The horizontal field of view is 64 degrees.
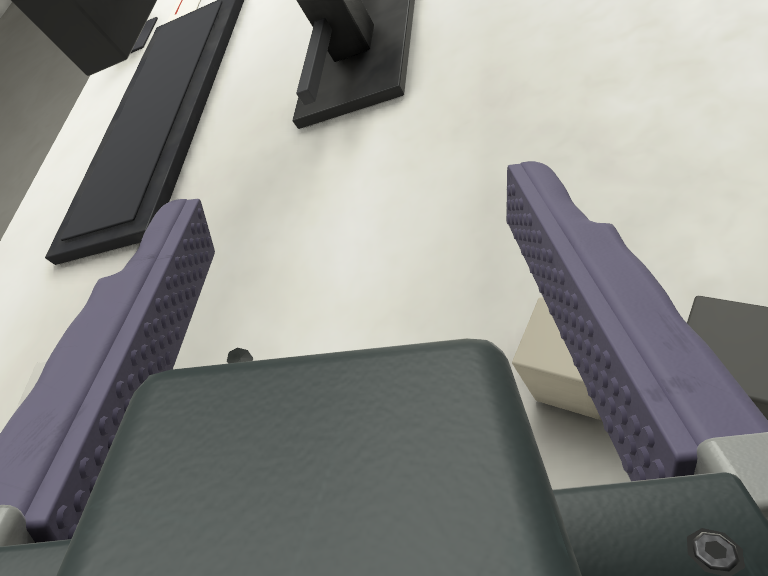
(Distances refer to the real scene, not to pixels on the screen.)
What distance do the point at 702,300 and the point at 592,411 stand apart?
10.9 cm

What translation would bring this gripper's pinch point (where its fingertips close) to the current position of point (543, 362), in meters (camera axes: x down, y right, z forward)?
(0.066, 0.104, 0.204)

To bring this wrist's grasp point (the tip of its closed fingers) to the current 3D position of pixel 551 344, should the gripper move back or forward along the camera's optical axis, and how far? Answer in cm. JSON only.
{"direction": "forward", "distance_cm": 20.8}

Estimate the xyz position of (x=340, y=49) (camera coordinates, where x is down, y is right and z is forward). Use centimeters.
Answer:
(-28.5, -5.2, 73.6)

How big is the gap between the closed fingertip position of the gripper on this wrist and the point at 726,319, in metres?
0.225

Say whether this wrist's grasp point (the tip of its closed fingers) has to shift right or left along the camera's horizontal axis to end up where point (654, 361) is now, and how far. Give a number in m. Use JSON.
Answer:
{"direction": "right", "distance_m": 0.048}

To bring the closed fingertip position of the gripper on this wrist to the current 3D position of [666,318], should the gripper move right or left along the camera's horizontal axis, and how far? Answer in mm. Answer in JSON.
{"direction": "right", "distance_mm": 54}

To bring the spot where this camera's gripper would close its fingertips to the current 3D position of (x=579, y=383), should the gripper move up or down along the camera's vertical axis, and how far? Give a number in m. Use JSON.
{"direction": "down", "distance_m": 0.077}

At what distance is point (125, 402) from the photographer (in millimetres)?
106

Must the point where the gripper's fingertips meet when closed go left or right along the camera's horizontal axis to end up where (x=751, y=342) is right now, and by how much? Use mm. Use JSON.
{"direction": "right", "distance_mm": 182}

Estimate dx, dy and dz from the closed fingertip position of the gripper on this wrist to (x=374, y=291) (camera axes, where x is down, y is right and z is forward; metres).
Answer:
(0.024, -0.001, 0.377)

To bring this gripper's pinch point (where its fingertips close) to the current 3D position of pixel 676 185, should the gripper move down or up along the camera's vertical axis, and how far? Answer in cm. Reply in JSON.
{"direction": "up", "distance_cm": 5.6}

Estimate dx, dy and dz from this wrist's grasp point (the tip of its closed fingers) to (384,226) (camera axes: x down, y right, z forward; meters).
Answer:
(-0.037, 0.008, 0.416)

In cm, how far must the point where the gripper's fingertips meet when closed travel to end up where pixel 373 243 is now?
41.0

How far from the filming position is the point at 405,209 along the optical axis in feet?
1.912

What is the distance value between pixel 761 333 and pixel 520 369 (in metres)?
0.134

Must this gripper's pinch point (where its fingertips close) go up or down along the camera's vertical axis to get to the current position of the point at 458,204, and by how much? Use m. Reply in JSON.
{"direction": "up", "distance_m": 0.054}

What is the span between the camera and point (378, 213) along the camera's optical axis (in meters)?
0.596

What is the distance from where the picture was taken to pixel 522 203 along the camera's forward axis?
148 mm
